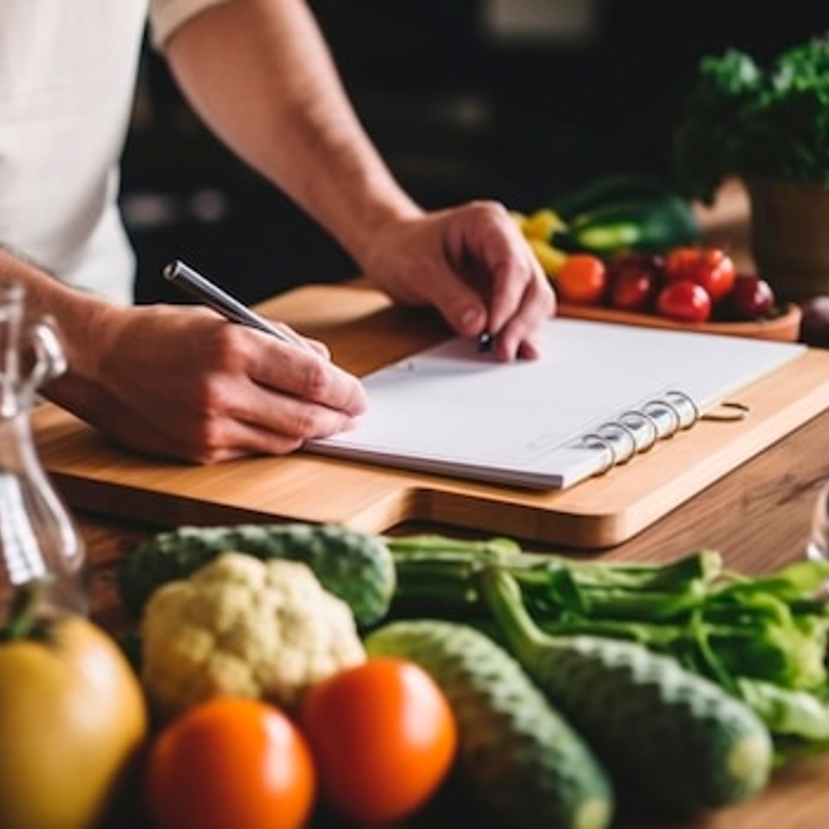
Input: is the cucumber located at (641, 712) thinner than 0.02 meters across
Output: No.
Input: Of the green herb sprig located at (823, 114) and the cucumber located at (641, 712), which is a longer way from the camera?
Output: The green herb sprig.
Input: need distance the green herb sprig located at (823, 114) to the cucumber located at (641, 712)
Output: About 0.87 meters.
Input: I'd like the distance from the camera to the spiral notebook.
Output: About 1.70 meters.
